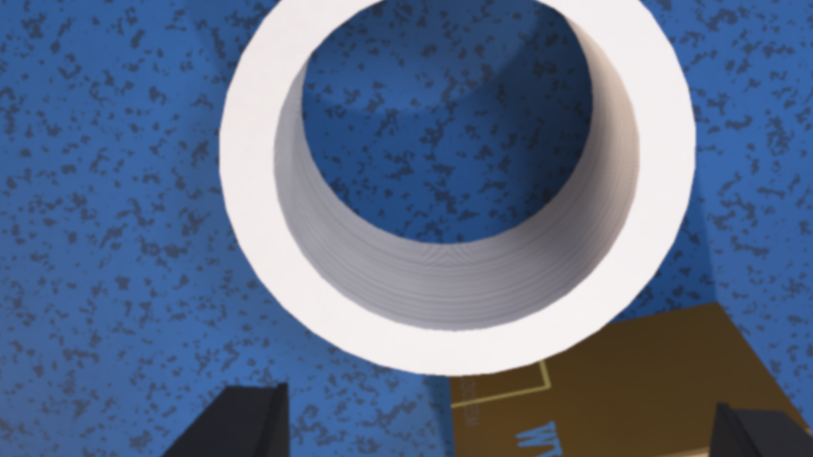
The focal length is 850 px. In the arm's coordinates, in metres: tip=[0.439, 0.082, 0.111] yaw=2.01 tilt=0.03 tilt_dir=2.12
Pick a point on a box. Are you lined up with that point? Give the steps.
Box: at (609, 415)
Where the gripper would land: (452, 155)
Error right in the image ≈ 0.037 m
Error up in the image ≈ -0.051 m
Image right, in the arm's axes = (cos(yaw), sin(yaw)) = (cos(2.01), sin(2.01)) = (-0.425, 0.905)
Image up, in the arm's axes = (-sin(yaw), cos(yaw)) = (-0.905, -0.425)
Move = error right · image right + error up · image up = 0.037 · (-0.425, 0.905) + (-0.051) · (-0.905, -0.425) = (0.030, 0.055) m
New position = tip + move = (0.439, 0.082) + (0.030, 0.055) = (0.469, 0.137) m
Distance to move = √(0.030² + 0.055²) = 0.063 m
Lined up (within 0.02 m)? 0.063 ≥ 0.02, so no
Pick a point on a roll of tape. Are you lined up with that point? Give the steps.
Roll of tape: at (510, 271)
Where the gripper would land: (452, 155)
Error right in the image ≈ 0.014 m
Error up in the image ≈ -0.022 m
Image right, in the arm's axes = (cos(yaw), sin(yaw)) = (cos(2.01), sin(2.01)) = (-0.425, 0.905)
Image up, in the arm's axes = (-sin(yaw), cos(yaw)) = (-0.905, -0.425)
Move = error right · image right + error up · image up = 0.014 · (-0.425, 0.905) + (-0.022) · (-0.905, -0.425) = (0.014, 0.022) m
New position = tip + move = (0.439, 0.082) + (0.014, 0.022) = (0.453, 0.104) m
Distance to move = √(0.014² + 0.022²) = 0.026 m
Lined up (within 0.02 m)? 0.026 ≥ 0.02, so no
